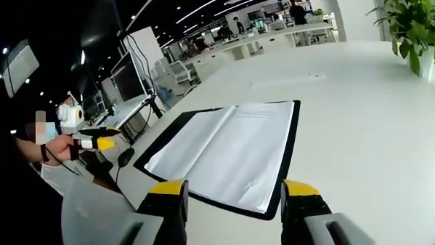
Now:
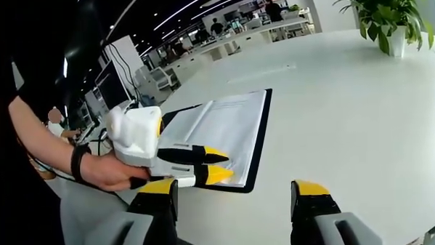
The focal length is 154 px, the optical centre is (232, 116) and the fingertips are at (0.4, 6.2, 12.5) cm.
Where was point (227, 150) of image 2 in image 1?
[249, 166]
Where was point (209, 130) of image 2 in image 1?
[230, 141]
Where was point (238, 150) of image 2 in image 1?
[262, 169]
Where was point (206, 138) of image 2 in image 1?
[226, 150]
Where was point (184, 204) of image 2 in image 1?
[198, 223]
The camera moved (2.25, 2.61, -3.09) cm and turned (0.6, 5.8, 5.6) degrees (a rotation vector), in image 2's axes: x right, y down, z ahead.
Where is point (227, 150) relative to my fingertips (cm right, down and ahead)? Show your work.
In image 1: (249, 166)
Lens distortion: too large to triangulate
Depth ≈ 29.4 cm
Right of the camera = (x − centre x) × depth / focal length = (227 − 232) × 29.4 / 154 = -1.0 cm
Down from the camera = (y − centre y) × depth / focal length = (150 − 116) × 29.4 / 154 = 6.5 cm
From the fingertips = (right, down, depth) − fingertips = (-1.0, 6.5, 29.4) − (0.4, 6.2, 12.5) = (-1.4, 0.3, 16.9) cm
Would the fingertips close on that exact spot? no
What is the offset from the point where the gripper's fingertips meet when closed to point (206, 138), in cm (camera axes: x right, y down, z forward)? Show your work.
In image 1: (226, 150)
Lens distortion: small
With the camera's turn undone = (226, 150) rotated by (-0.6, -5.8, -5.6) degrees = (214, 153)
Parallax in y = 153 − 138 = 15 px
Pixels from centre = 153 − 116 = 37 px
Depth = (focal length × move down − pixels from centre × move ahead) / parallax = (154 × 2.61 − 37 × (-3.09)) / 15 = (401.94 − (-114.33)) / 15 = 516.27 / 15 = 34.4 cm
Right of the camera = (x − centre x) × depth / focal length = (206 − 232) × 34.4 / 154 = -5.8 cm
Down from the camera = (y − centre y) × depth / focal length = (138 − 116) × 34.4 / 154 = 4.9 cm
From the fingertips = (right, down, depth) − fingertips = (-5.8, 4.9, 34.4) − (0.4, 6.2, 12.5) = (-6.2, -1.3, 21.9) cm
Would the fingertips close on that exact spot? no
